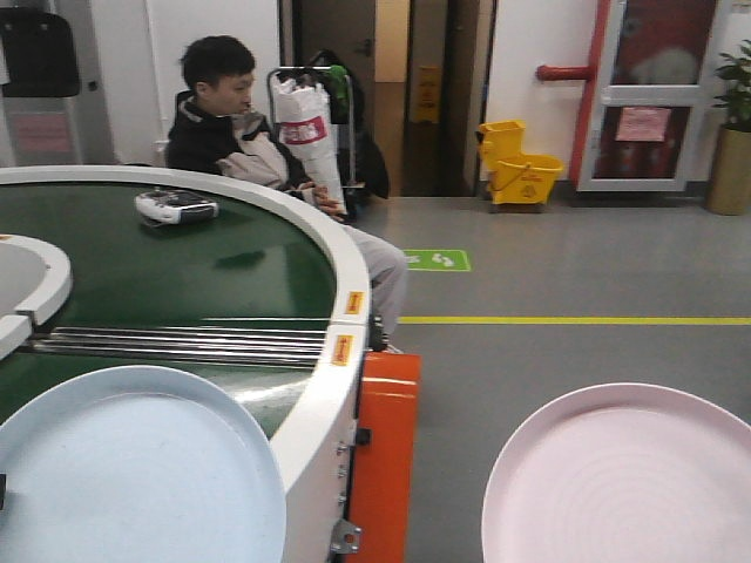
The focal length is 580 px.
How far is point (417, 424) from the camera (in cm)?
81.7
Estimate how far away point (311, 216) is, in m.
1.401
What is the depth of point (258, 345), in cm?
96.3
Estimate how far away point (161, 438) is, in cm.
36.4
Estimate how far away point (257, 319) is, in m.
1.024
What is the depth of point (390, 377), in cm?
83.9
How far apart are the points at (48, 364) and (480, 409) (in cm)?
141.4
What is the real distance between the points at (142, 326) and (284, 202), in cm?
58.2
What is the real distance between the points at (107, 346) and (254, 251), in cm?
41.4
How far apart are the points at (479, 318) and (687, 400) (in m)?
2.135
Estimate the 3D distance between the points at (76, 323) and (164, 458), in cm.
78.1
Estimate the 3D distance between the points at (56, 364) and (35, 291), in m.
0.485
